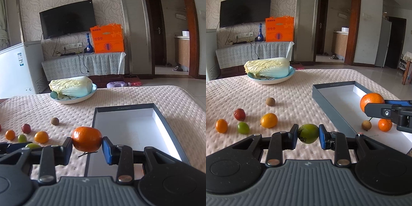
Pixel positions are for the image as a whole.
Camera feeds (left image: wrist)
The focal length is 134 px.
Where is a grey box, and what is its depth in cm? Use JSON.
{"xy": [135, 128], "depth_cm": 32.4}
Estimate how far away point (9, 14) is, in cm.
184.0
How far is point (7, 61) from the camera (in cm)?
170.2
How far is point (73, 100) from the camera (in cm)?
49.2
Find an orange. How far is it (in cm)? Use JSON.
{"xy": [86, 138], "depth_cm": 13.1}
